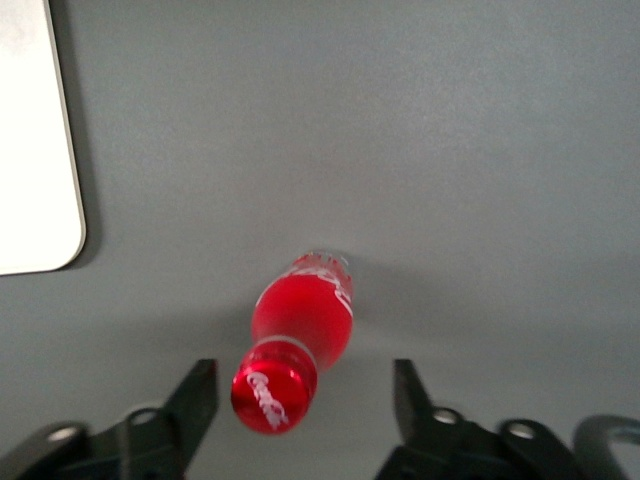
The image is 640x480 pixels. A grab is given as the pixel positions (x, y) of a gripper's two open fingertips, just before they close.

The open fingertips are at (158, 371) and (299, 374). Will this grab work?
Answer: No

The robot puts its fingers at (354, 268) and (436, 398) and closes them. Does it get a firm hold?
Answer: No

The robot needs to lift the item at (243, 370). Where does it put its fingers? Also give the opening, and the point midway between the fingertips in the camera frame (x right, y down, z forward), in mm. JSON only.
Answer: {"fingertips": [[225, 337], [341, 383]], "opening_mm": 49, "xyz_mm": [-16, 47, 152]}

